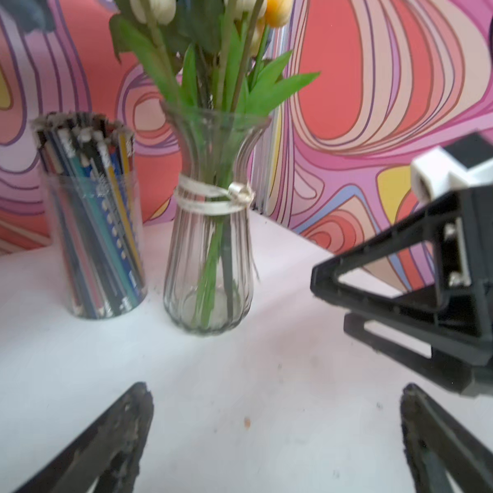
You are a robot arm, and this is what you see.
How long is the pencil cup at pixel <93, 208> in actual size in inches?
~5.8 in
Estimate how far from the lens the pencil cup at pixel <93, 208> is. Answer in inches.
~10.1 in
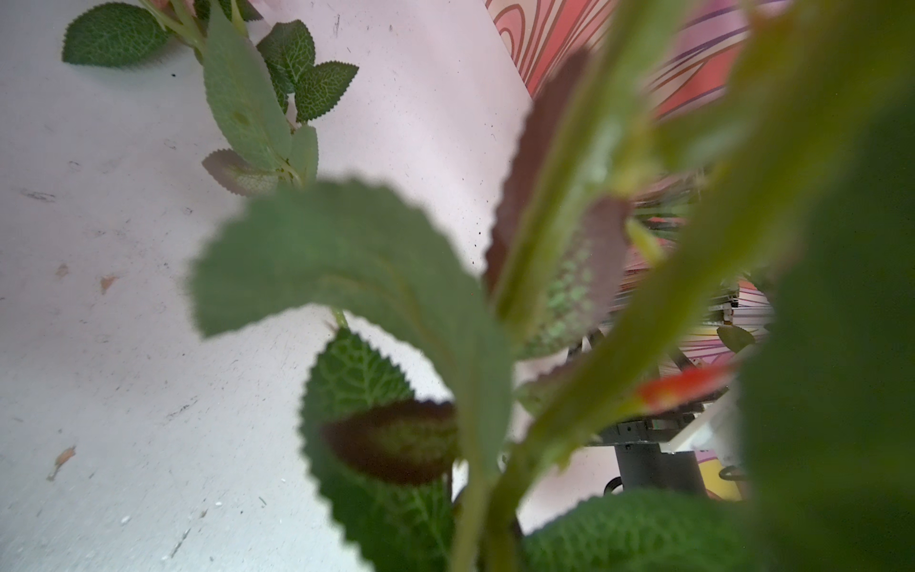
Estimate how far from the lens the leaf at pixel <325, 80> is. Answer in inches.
~6.3 in
